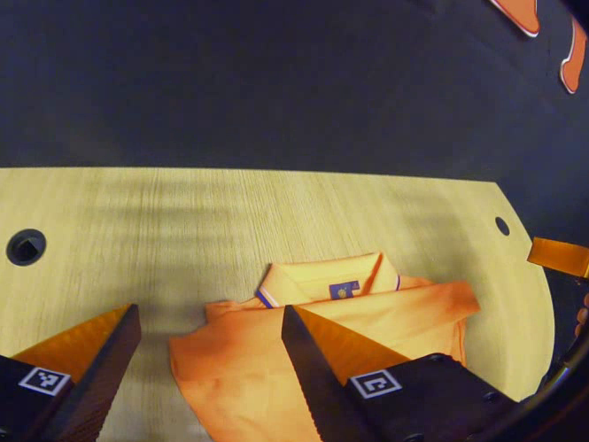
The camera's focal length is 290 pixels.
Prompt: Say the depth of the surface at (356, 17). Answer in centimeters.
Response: 21

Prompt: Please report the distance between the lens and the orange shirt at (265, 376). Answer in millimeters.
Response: 232

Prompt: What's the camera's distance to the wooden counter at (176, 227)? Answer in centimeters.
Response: 31

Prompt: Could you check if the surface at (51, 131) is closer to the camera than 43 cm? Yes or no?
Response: yes

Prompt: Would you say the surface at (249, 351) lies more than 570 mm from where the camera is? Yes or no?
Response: no

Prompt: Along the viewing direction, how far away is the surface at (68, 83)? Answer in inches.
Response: 8

